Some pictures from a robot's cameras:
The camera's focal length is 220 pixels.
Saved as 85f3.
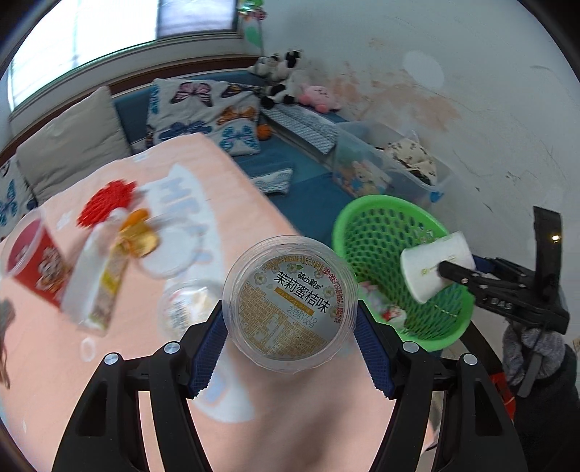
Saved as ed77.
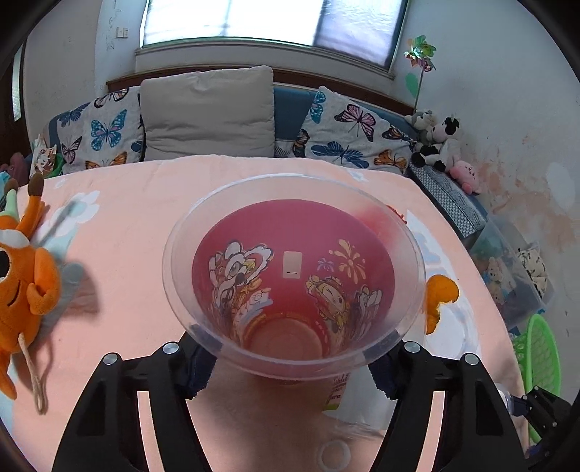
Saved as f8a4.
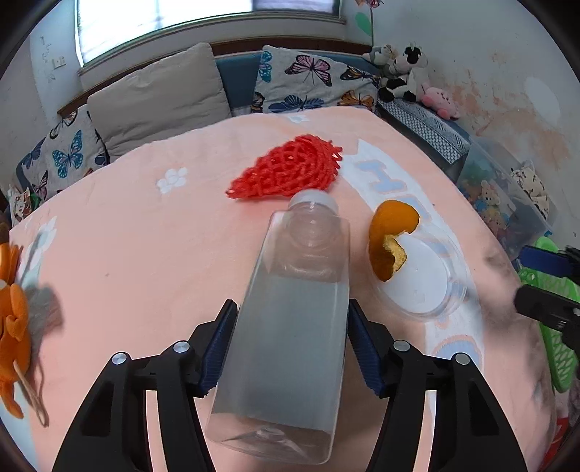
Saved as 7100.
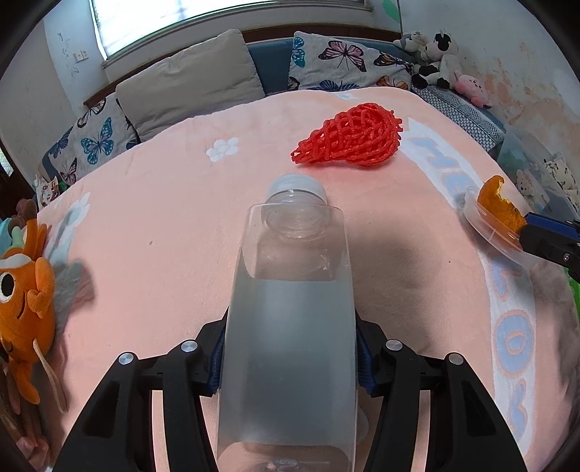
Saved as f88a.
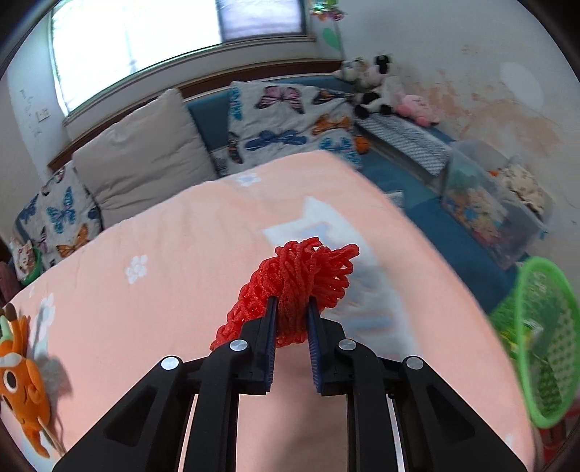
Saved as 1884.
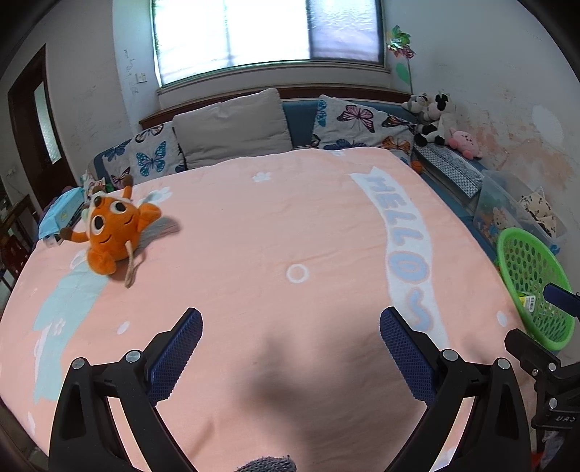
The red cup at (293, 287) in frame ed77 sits 0.14 m from the camera.
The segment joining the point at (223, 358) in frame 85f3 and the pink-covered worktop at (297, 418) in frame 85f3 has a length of 0.09 m.
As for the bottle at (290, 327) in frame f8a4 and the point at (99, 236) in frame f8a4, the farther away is the point at (99, 236) in frame f8a4.
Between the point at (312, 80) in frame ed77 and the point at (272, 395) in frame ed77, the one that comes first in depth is the point at (272, 395) in frame ed77.
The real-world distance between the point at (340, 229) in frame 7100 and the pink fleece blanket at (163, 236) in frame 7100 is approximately 0.14 m.
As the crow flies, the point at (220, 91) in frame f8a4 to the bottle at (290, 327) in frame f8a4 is 0.97 m.
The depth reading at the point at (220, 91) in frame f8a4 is 0.73 m.
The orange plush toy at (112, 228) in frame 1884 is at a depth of 0.26 m.
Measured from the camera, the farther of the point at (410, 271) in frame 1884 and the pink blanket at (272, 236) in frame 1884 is the pink blanket at (272, 236) in frame 1884.
